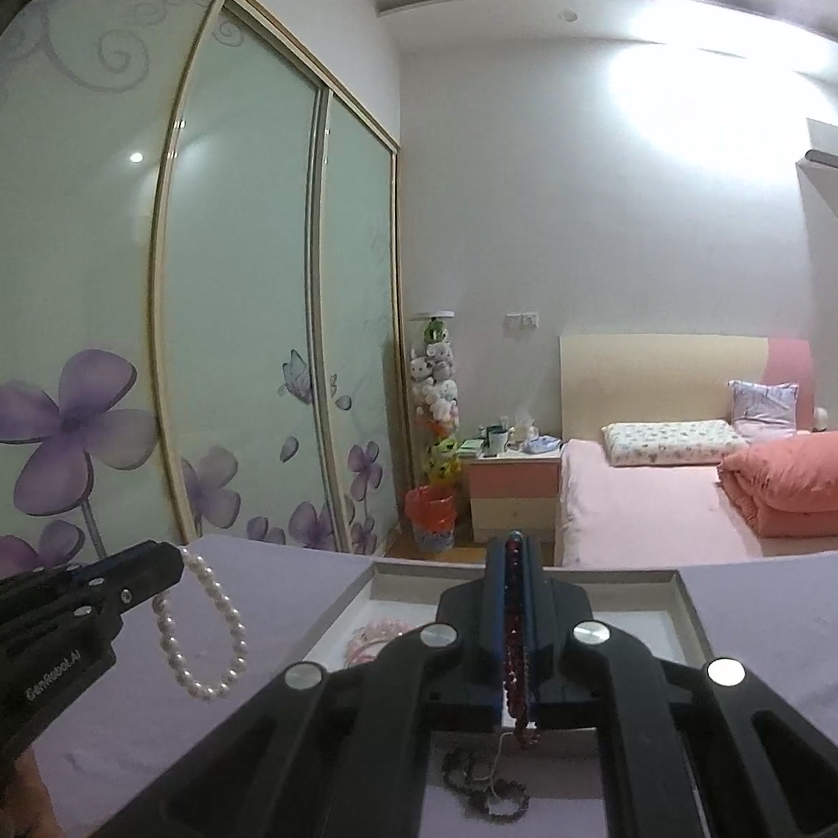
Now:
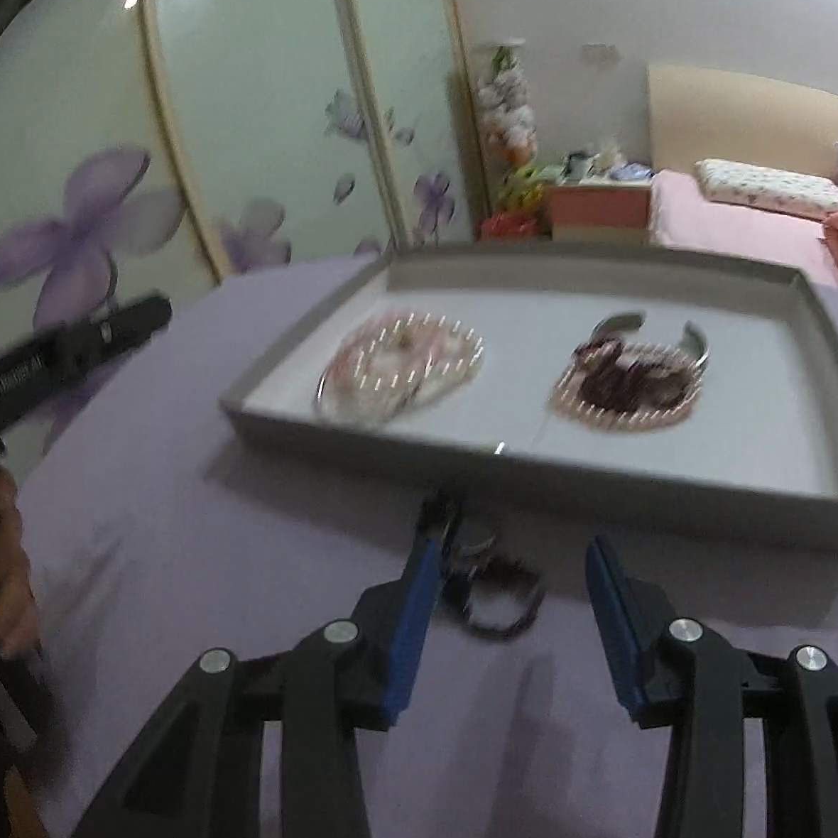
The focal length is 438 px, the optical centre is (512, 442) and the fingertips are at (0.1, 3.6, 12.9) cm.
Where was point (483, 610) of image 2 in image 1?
[495, 808]
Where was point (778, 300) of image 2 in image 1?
[662, 594]
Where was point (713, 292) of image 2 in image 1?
[615, 596]
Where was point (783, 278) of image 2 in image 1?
[665, 578]
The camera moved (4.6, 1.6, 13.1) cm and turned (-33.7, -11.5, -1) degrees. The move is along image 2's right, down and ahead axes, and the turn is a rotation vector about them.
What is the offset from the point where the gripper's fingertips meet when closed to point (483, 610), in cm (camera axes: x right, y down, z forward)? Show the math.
Match in image 1: (495, 808)
Lens distortion: too large to triangulate
Estimated depth ≈ 14.4 cm
Right of the camera ≈ -1.0 cm
Down from the camera ≈ 5.8 cm
From the fingertips = (right, down, depth) - fingertips = (-1.0, 5.8, 14.4) - (0.1, 3.6, 12.9) = (-1.1, 2.2, 1.5) cm
Between the fingers? no
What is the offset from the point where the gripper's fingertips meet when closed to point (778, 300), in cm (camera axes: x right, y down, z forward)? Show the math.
Match in image 1: (662, 594)
Lens distortion: too large to triangulate
Estimated depth ≈ 24.8 cm
Right of the camera ≈ 18.3 cm
Down from the camera ≈ -9.7 cm
From the fingertips = (right, down, depth) - fingertips = (18.3, -9.7, 24.8) - (0.1, 3.6, 12.9) = (18.2, -13.3, 11.9) cm
Between the fingers? no
